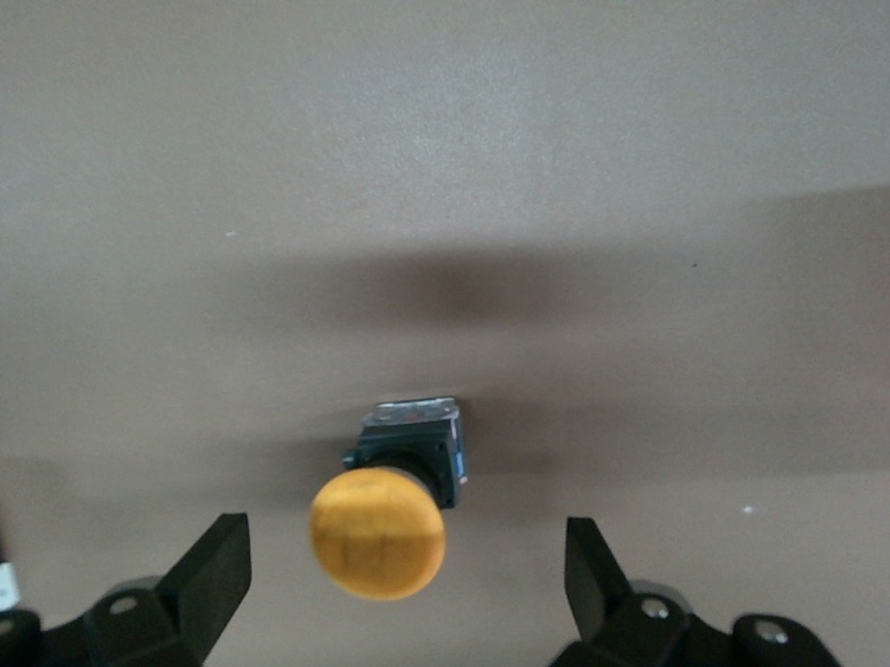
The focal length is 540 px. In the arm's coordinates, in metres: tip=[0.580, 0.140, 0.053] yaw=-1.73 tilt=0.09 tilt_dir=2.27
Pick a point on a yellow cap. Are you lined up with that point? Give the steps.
Yellow cap: pixel (377, 532)
Where the gripper would land: (413, 531)
Gap right in the picture ≈ -0.007 m
Gap up in the picture ≈ 0.012 m
Picture right, in the arm's axes = (cos(yaw), sin(yaw)) = (cos(-1.73), sin(-1.73)) = (-0.159, -0.987)
Picture up, in the arm's axes = (-sin(yaw), cos(yaw)) = (0.987, -0.159)
Move = gap right × picture right + gap up × picture up = -0.007 × (-0.159, -0.987) + 0.012 × (0.987, -0.159) = (0.013, 0.005) m
Target = tip + move = (0.580, 0.140) + (0.013, 0.005) = (0.593, 0.145) m
Distance to move = √(0.013² + 0.005²) = 0.014 m
Lined up (within 0.02 m)? 0.014 < 0.02, so yes
